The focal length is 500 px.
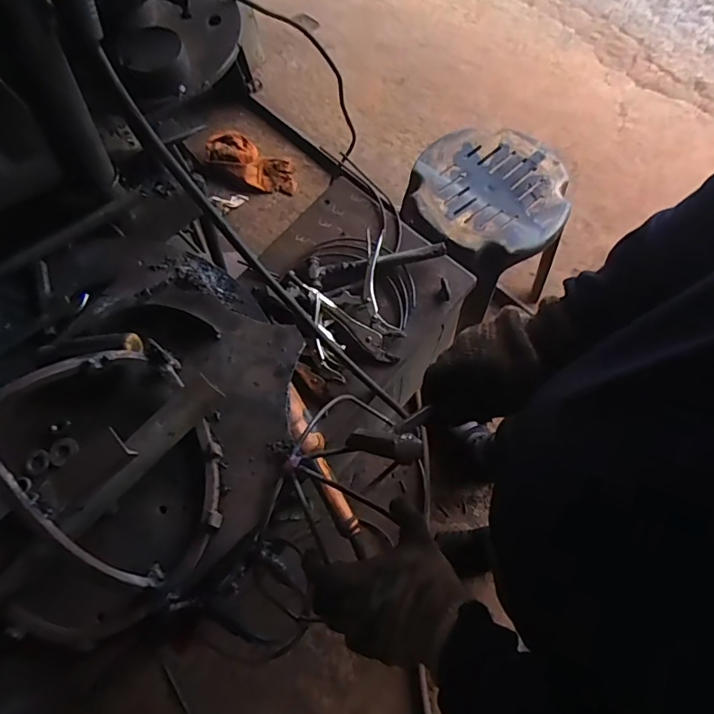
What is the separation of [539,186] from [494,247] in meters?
0.182

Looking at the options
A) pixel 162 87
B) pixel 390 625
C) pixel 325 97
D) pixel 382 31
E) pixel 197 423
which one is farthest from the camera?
pixel 382 31

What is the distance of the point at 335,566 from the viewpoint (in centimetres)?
45.5

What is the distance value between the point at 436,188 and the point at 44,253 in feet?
2.410

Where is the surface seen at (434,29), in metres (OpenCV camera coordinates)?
(0.296, -1.252, 1.925)

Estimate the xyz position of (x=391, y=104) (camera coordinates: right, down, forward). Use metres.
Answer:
(0.118, -0.861, 1.713)

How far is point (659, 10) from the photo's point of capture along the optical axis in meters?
2.100

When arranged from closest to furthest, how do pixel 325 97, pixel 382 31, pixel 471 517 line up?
pixel 471 517
pixel 325 97
pixel 382 31

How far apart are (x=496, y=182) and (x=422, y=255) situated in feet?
1.080

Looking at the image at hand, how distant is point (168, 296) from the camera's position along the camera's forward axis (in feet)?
1.714

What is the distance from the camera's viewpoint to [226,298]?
0.551 metres

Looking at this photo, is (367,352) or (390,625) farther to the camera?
(367,352)

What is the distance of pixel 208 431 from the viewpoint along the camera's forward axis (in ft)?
1.541

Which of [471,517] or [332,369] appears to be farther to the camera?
[471,517]

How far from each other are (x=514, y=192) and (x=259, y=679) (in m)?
1.201

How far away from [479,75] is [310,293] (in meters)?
1.447

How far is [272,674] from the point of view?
1145 mm

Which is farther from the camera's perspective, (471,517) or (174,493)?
(471,517)

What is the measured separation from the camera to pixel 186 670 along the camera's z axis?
1.116 m

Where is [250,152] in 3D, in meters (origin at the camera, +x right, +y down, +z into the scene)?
(-0.332, -0.637, 1.567)

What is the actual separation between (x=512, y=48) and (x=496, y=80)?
0.229m

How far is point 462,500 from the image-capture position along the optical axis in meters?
1.246

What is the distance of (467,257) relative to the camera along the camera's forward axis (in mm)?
1005
